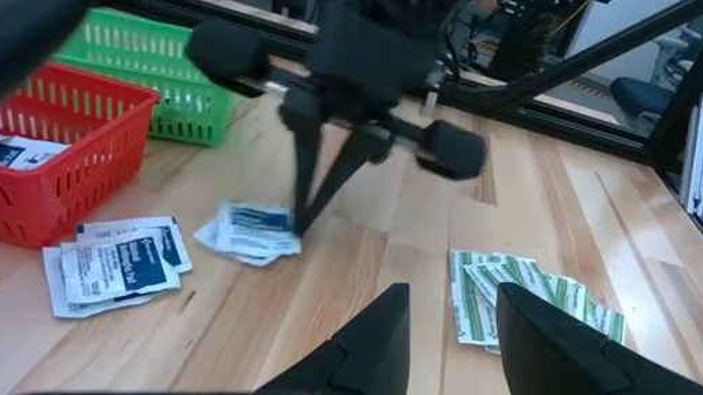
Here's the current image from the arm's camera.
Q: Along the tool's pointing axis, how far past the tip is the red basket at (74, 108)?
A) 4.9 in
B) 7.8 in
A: B)
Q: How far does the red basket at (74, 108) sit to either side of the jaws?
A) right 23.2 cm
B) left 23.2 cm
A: B)
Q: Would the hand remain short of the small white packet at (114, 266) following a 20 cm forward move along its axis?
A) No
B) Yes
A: A)
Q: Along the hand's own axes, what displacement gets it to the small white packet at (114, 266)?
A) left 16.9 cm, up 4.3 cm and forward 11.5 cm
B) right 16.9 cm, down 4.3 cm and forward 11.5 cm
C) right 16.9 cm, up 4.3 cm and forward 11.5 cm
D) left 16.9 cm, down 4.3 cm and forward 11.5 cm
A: D)
